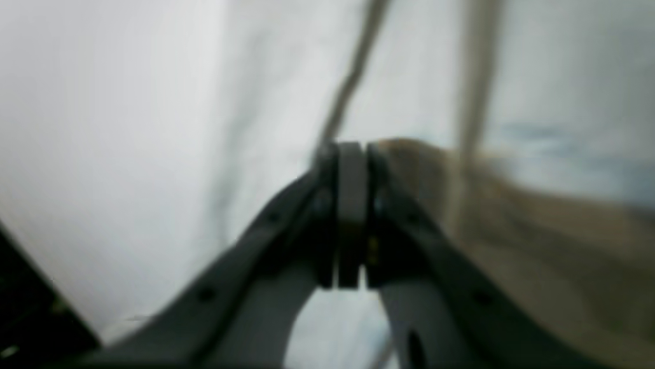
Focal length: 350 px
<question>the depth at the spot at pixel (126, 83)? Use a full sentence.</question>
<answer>Measured from the camera, the spot at pixel (126, 83) is 7.0 inches away.</answer>
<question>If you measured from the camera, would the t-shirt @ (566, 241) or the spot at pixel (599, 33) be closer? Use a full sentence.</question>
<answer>Of the t-shirt @ (566, 241) and the spot at pixel (599, 33), the camera is closer to the spot at pixel (599, 33).</answer>
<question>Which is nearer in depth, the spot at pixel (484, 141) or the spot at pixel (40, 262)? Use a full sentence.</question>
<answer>Out of the spot at pixel (484, 141) and the spot at pixel (40, 262), closest to the camera is the spot at pixel (484, 141).</answer>
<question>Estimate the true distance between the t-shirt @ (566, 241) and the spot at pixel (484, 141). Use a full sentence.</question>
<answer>The distance separating the t-shirt @ (566, 241) and the spot at pixel (484, 141) is roughly 1.7 inches.</answer>
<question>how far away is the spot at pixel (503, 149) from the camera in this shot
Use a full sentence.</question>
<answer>The camera's distance to the spot at pixel (503, 149) comes out to 4.1 inches.</answer>
